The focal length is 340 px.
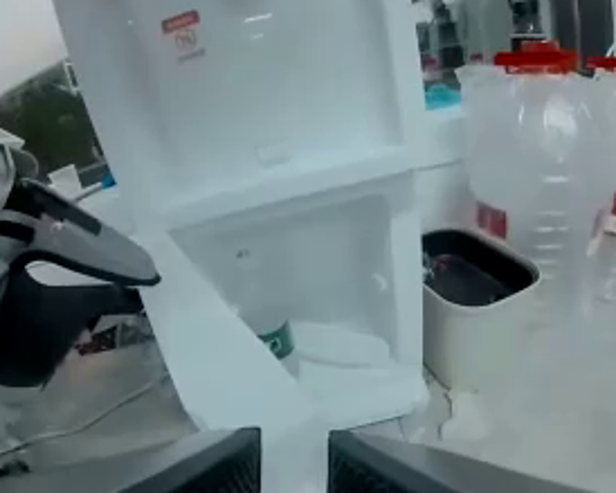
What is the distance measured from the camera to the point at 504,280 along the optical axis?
0.534 metres

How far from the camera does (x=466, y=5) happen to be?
44.87 inches

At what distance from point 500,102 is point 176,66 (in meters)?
0.483

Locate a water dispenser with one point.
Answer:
(234, 1)

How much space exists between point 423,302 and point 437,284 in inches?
4.71

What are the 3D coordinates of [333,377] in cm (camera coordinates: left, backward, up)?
(-4.2, -51.1, -20.6)

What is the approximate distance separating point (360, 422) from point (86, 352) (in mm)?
771

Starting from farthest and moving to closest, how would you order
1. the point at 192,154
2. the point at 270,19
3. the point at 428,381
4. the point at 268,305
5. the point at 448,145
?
the point at 448,145 → the point at 428,381 → the point at 268,305 → the point at 192,154 → the point at 270,19

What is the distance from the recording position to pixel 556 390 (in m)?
0.478

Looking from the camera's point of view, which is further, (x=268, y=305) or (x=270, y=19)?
(x=268, y=305)

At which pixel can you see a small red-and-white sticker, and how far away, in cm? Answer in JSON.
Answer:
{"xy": [180, 34], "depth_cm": 26.9}

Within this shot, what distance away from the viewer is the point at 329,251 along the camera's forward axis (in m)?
0.476

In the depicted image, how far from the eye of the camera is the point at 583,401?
45.0 centimetres

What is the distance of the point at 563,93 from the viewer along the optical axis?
0.431 meters

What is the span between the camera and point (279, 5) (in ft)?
0.888

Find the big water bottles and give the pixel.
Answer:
(592, 154)

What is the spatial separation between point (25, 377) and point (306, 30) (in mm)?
342

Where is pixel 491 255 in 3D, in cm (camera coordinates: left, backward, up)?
(-32.5, -56.4, -1.2)

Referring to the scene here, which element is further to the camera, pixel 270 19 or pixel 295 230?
pixel 295 230

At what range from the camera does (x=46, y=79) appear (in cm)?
91.0
